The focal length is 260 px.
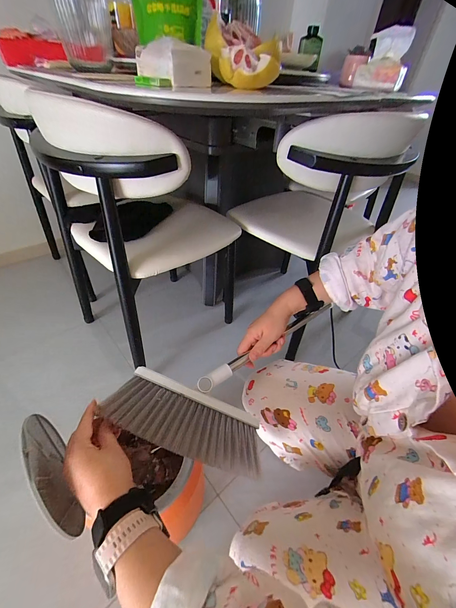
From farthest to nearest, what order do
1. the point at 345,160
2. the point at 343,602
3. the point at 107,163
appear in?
1. the point at 345,160
2. the point at 107,163
3. the point at 343,602

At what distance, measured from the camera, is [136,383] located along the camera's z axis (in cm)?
41.0

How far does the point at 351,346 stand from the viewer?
1.051 meters

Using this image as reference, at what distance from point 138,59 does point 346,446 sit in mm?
811

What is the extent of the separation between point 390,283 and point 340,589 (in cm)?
38.8

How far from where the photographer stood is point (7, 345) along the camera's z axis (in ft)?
3.183

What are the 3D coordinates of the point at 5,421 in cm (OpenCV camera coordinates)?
(-66.7, 35.2, 77.3)

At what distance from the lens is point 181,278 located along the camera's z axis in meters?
1.304

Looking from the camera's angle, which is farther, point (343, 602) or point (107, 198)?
point (107, 198)

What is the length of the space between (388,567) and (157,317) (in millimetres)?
1038

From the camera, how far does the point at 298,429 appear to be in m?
0.464

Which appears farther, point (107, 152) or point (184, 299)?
point (184, 299)

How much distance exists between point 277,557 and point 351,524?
0.118 meters

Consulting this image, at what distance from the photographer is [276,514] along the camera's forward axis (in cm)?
39.1

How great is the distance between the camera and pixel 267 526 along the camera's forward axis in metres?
0.365

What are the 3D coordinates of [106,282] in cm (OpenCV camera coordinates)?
(-55.3, -9.8, 117.4)

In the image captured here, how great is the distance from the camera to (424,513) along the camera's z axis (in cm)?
20.3

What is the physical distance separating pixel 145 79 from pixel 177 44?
0.078 metres

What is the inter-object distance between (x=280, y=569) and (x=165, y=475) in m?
0.304

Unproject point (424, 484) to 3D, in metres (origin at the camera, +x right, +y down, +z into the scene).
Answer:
(0.163, 0.149, 0.214)

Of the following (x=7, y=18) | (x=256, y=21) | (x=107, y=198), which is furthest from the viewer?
(x=256, y=21)

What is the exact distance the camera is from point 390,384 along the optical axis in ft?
0.959

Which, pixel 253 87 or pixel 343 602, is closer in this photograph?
pixel 343 602
